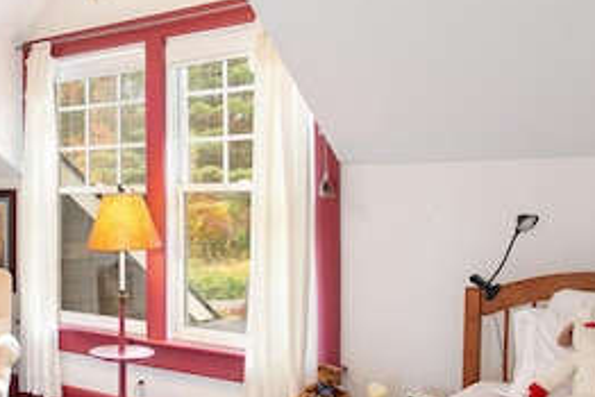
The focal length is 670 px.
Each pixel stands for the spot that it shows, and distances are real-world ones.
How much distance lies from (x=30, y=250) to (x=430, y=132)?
2.44 m

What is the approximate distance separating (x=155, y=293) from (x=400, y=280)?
1.32 meters

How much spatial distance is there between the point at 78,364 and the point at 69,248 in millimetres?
726

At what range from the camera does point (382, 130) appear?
295 cm

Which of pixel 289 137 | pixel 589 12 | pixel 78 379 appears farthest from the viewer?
pixel 78 379

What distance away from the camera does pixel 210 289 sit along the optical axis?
3.62 metres

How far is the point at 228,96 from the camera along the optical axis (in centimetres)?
352

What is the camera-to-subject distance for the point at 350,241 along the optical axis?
3.22 meters

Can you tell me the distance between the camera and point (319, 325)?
323 cm

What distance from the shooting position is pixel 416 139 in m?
2.97

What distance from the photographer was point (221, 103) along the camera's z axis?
3.54 metres

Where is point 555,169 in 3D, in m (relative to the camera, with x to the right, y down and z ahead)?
(0.96, -0.12, 2.93)

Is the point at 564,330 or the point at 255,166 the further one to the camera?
the point at 255,166

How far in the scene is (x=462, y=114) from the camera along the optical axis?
9.20 ft

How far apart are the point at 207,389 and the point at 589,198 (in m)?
1.95

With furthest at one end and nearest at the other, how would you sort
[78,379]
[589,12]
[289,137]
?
[78,379] > [289,137] > [589,12]

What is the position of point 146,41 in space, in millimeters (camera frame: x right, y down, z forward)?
(-851, -879, 3641)

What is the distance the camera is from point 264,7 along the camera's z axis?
2433 mm

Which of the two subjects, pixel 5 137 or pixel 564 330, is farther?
pixel 5 137

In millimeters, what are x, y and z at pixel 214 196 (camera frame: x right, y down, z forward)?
(-461, -12, 3581)

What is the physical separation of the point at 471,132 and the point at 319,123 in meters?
0.59

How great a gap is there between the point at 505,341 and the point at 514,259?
1.08 feet

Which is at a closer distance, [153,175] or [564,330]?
[564,330]
